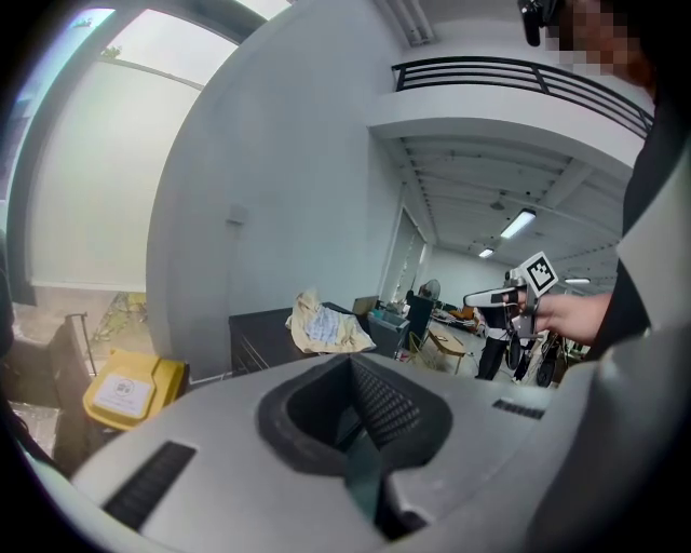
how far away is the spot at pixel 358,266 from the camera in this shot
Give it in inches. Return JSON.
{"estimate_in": 67.7}
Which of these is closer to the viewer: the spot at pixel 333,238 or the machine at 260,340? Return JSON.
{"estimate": "machine at 260,340"}
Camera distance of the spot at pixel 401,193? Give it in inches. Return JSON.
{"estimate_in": 85.9}
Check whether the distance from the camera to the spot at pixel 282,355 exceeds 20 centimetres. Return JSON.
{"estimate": true}
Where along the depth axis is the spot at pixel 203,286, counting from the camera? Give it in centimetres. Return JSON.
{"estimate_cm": 60.9}
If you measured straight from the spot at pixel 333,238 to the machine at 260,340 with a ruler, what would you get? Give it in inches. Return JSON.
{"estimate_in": 37.9}
